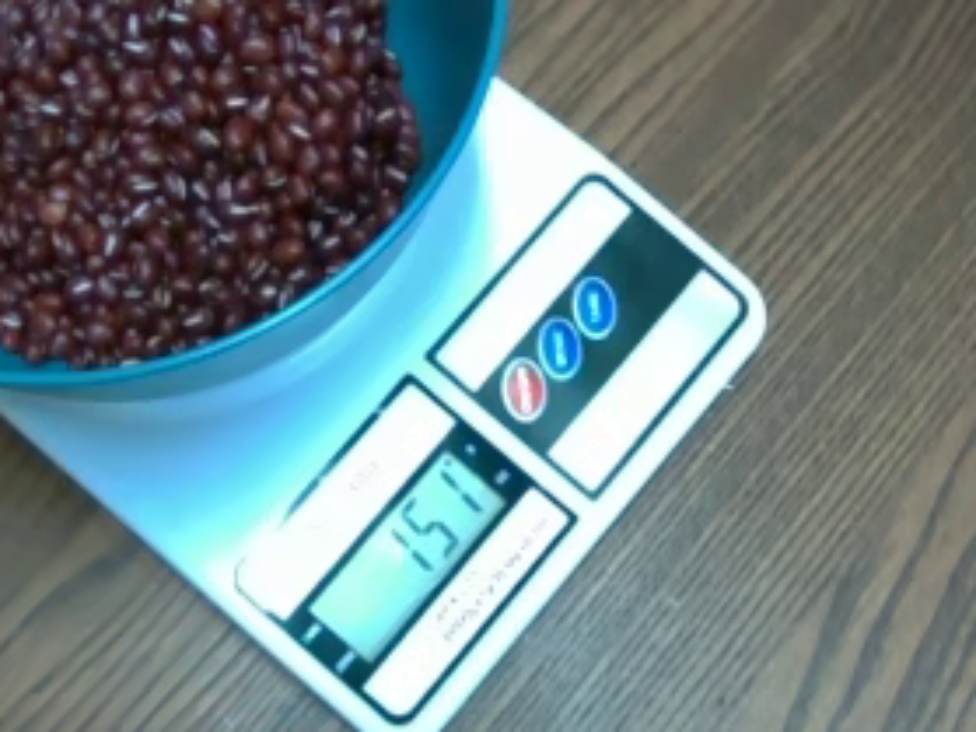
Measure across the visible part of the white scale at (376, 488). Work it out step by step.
Real size ~ 15.0 cm
Opposite edges: (193, 580), (580, 142)
Size in the image = sqrt((580 - 193)**2 + (580 - 142)**2) = 584 px
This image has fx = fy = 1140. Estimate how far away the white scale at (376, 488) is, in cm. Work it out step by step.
Distance from the camera = focal length * real size / size in the image = 1140 * 15.0 / 584 = 29.3 cm
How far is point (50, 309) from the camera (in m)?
0.26
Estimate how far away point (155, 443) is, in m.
0.28
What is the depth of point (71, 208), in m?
0.26
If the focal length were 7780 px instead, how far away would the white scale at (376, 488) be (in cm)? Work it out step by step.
Distance from the camera = focal length * real size / size in the image = 7780 * 15.0 / 584 = 199.8 cm
